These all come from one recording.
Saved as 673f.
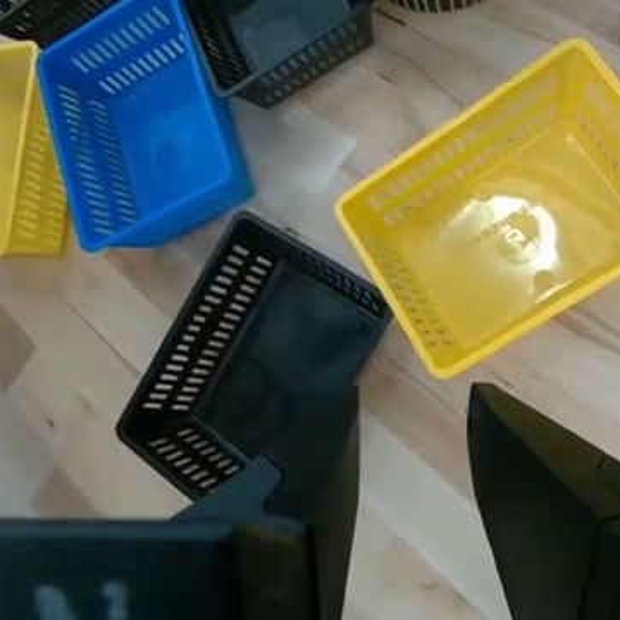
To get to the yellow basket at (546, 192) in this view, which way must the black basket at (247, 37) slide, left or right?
right
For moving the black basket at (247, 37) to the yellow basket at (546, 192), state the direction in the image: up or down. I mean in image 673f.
down
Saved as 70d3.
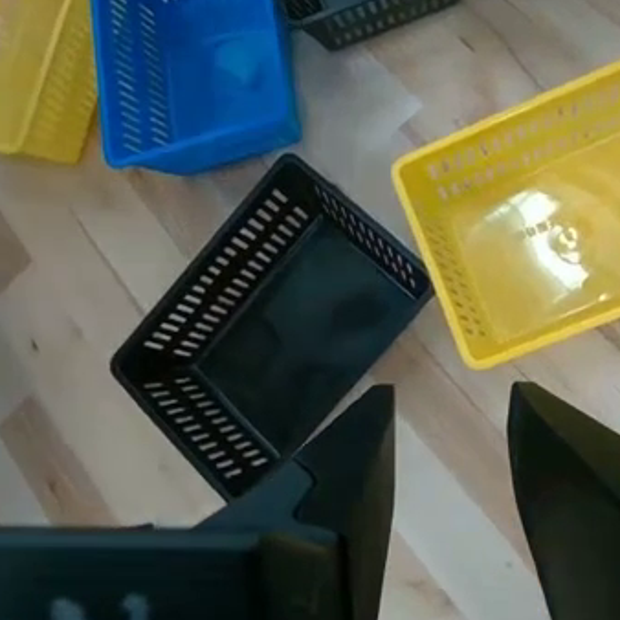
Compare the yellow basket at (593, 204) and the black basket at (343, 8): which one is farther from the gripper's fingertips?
black basket
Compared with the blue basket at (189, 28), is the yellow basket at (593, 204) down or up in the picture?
down
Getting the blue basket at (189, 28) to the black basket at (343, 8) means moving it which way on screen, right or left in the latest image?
right
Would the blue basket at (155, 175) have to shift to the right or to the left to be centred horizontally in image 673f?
right
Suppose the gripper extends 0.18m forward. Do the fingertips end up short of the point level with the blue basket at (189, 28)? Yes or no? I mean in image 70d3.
Yes
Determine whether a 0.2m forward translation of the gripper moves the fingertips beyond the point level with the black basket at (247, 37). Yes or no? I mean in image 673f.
No
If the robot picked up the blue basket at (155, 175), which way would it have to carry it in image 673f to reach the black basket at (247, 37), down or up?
up
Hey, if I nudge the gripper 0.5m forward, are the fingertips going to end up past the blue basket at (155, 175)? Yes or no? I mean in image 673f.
Yes
